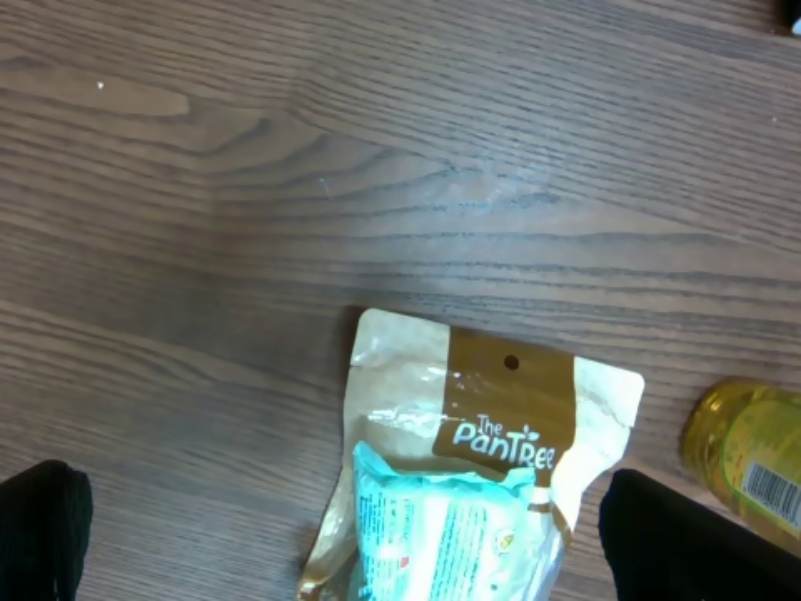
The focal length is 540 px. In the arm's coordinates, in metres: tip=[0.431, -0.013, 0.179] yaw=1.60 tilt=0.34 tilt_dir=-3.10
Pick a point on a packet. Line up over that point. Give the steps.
Packet: at (468, 401)
Going straight down, the gripper lands at: (338, 324)
Gap right in the picture ≈ 0.058 m
Gap up in the picture ≈ -0.028 m
Picture right, in the arm's axes = (cos(yaw), sin(yaw)) = (cos(1.60), sin(1.60)) = (-0.029, 1.000)
Picture up, in the arm's axes = (-sin(yaw), cos(yaw)) = (-1.000, -0.029)
Move = gap right × picture right + gap up × picture up = 0.058 × (-0.029, 1.000) + (-0.028) × (-1.000, -0.029) = (0.026, 0.059) m
Goal = tip + move = (0.431, -0.013) + (0.026, 0.059) = (0.457, 0.046) m
Distance to move = √(0.026² + 0.059²) = 0.064 m
Lined up before moving (within 0.02 m)? 0.064 ≥ 0.02, so no
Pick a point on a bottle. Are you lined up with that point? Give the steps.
Bottle: at (776, 448)
Going straight down, the gripper lands at: (338, 324)
Gap right in the picture ≈ 0.187 m
Gap up in the picture ≈ -0.041 m
Picture right, in the arm's axes = (cos(yaw), sin(yaw)) = (cos(1.60), sin(1.60)) = (-0.029, 1.000)
Picture up, in the arm's axes = (-sin(yaw), cos(yaw)) = (-1.000, -0.029)
Move = gap right × picture right + gap up × picture up = 0.187 × (-0.029, 1.000) + (-0.041) × (-1.000, -0.029) = (0.036, 0.188) m
Goal = tip + move = (0.431, -0.013) + (0.036, 0.188) = (0.467, 0.175) m
Distance to move = √(0.036² + 0.188²) = 0.191 m
Lined up (within 0.02 m)? 0.191 ≥ 0.02, so no
